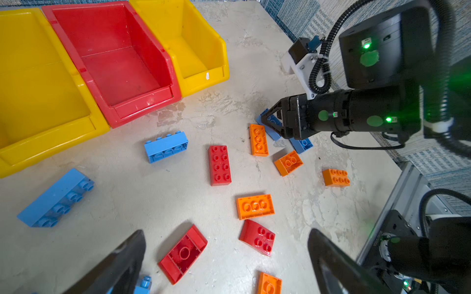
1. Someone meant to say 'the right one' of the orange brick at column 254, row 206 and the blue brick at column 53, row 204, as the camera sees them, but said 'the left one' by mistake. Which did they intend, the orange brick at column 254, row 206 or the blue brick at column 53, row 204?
the orange brick
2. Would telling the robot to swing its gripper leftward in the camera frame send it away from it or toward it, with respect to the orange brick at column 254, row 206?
away from it
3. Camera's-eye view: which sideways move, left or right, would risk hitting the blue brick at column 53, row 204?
left
